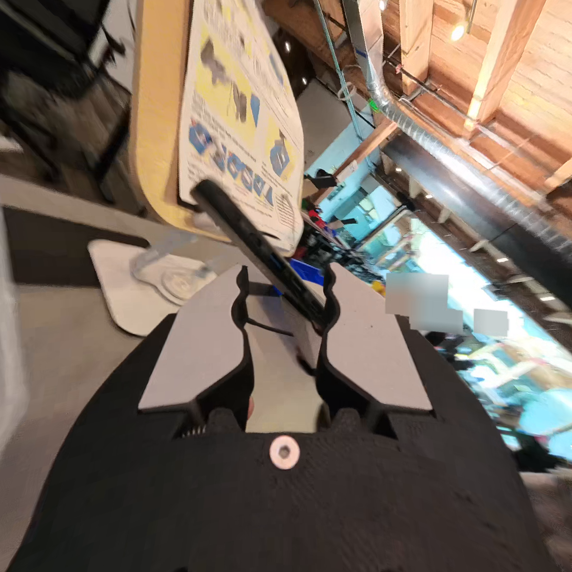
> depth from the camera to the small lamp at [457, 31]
Approximately 2.663 metres
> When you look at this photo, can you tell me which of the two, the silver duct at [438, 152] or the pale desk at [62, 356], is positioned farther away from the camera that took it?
The silver duct
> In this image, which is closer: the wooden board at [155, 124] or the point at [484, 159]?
The wooden board at [155, 124]
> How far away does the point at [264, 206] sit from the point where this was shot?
Approximately 0.356 metres
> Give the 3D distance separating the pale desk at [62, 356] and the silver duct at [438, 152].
Approximately 4.581 metres
